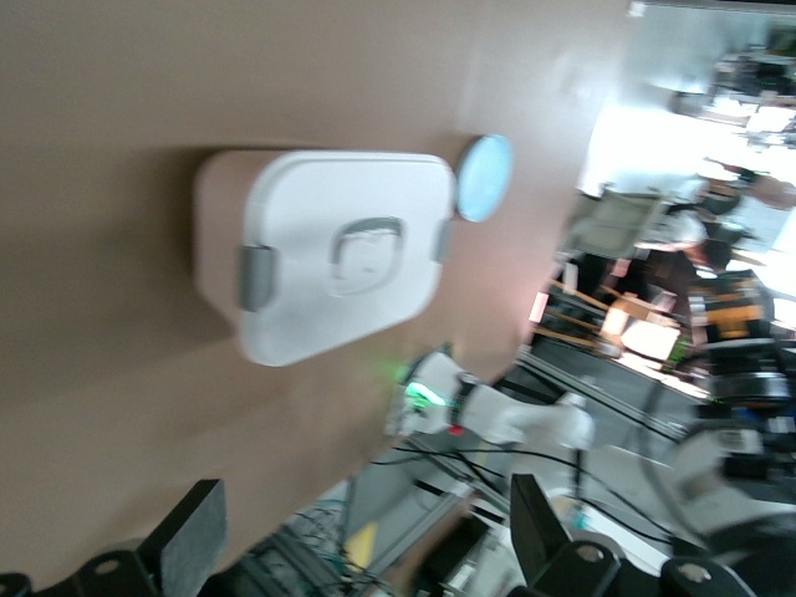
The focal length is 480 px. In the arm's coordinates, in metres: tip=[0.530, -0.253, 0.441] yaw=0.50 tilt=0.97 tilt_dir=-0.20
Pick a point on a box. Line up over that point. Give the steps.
Box: pixel (330, 250)
Spot straight below the gripper: left of the image
Error right in the image ≈ 0.224 m
Error up in the image ≈ -0.122 m
Image right, in the arm's axes = (cos(yaw), sin(yaw)) = (cos(0.50), sin(0.50)) = (0.878, 0.479)
Image up, in the arm's axes = (-sin(yaw), cos(yaw)) = (-0.479, 0.878)
Move = error right × image right + error up × image up = 0.224 × (0.878, 0.479) + (-0.122) × (-0.479, 0.878) = (0.255, 0.000) m
New position = tip + move = (0.530, -0.253) + (0.255, 0.000) = (0.785, -0.253) m
Distance to move = √(0.255² + 0.000²) = 0.255 m
Lined up before the move (within 0.02 m)? 0.255 ≥ 0.02, so no
